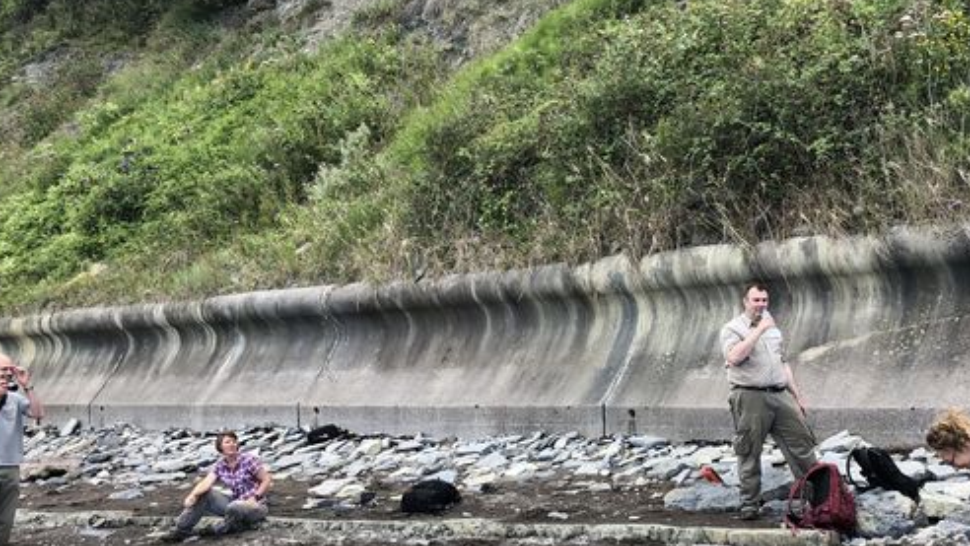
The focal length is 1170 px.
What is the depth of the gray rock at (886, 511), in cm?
696.5
